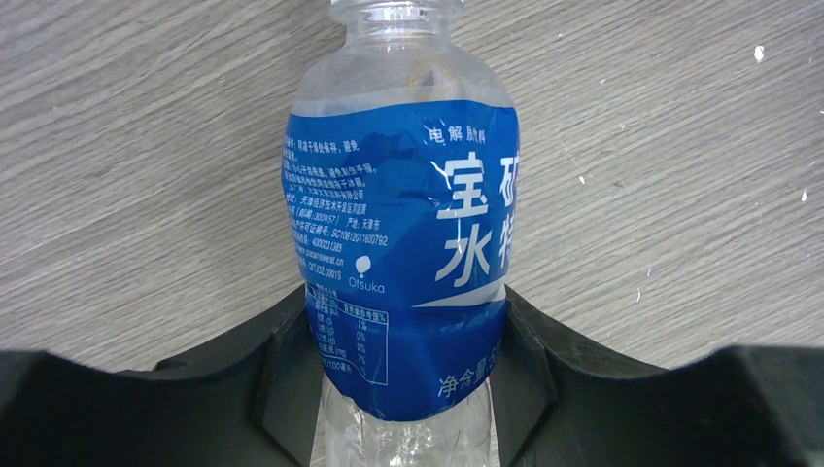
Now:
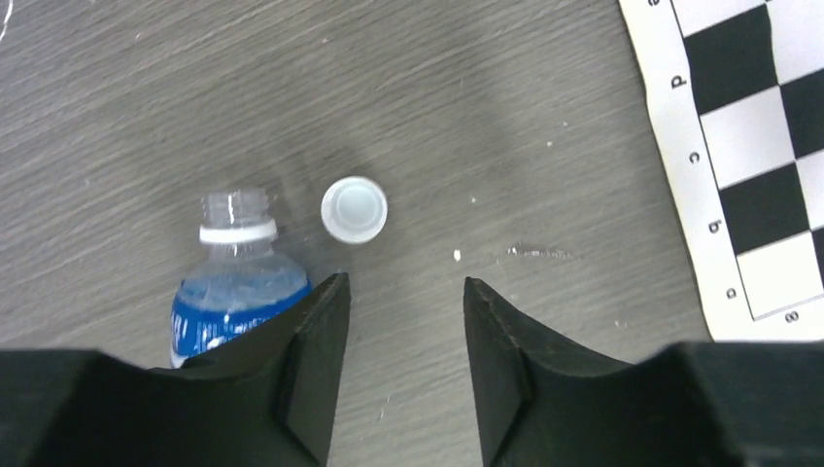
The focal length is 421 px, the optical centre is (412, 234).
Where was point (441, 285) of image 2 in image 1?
[733, 100]
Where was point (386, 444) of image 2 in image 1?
[639, 340]
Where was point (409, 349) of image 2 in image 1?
[683, 197]
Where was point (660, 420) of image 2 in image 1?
on the gripper
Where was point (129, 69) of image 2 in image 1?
out of view
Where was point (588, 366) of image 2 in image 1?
on the gripper
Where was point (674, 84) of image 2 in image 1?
out of view
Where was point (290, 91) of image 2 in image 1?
out of view
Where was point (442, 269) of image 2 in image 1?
[737, 76]
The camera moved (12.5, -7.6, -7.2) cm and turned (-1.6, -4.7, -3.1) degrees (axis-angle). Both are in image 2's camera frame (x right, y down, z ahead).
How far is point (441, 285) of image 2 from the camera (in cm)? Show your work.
In image 1: (733, 100)
Lens distortion: small
With the camera's turn undone = (733, 100) rotated by (1.6, 4.7, 3.1) degrees = (803, 97)
Shift in x = 803 - 441 = 362 px
Pixels from centre = 803 - 412 = 391 px
Depth = (focal length * move right - pixels from centre * move ahead) / shift = (421 * 12.5 - 391 * (-7.2)) / 362 = (5262.5 - (-2815.2)) / 362 = 8077.7 / 362 = 22.3 cm
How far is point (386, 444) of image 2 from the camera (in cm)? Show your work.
In image 1: (639, 340)
Lens distortion: small
With the camera's turn undone = (639, 340) rotated by (1.6, 4.7, 3.1) degrees = (678, 346)
Shift in x = 678 - 386 = 292 px
Pixels from centre = 678 - 412 = 266 px
Depth = (focal length * move right - pixels from centre * move ahead) / shift = (421 * 12.5 - 266 * (-7.2)) / 292 = (5262.5 - (-1915.2)) / 292 = 7177.7 / 292 = 24.6 cm
